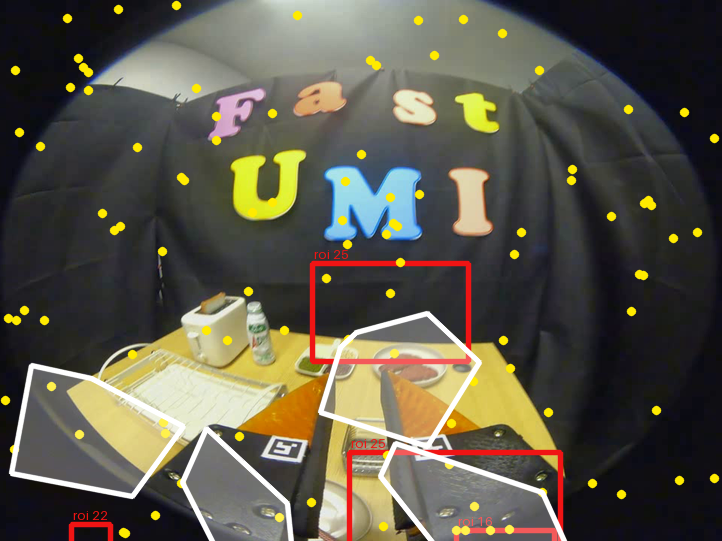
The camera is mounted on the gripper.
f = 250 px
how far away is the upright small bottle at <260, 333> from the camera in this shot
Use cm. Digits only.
58.9

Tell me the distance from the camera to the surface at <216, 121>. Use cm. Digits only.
76.5

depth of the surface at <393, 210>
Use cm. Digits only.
85.7

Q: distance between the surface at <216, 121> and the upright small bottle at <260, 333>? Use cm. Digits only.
106.9

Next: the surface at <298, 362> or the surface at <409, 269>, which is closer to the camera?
surface at <298, 362>

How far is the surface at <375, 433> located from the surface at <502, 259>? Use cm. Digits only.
81.9

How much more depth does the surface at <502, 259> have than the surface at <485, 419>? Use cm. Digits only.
46.8

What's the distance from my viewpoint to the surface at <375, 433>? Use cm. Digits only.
36.4

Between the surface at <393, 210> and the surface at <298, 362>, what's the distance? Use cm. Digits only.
65.7

